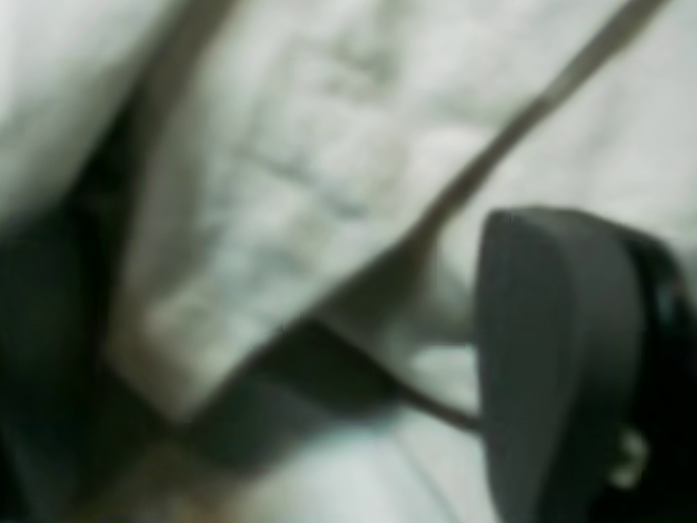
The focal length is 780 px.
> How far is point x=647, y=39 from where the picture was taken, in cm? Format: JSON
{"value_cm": 14.4}
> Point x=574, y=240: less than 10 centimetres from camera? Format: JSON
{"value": true}
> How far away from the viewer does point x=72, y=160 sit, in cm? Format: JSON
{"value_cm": 9.9}
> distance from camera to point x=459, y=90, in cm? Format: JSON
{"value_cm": 13.2}
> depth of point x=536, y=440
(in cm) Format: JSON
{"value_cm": 8.8}
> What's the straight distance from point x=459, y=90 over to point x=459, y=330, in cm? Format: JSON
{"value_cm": 4.2}
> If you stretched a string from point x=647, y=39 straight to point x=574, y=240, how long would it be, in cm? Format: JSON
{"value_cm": 7.5}
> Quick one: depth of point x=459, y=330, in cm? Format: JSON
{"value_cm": 14.1}
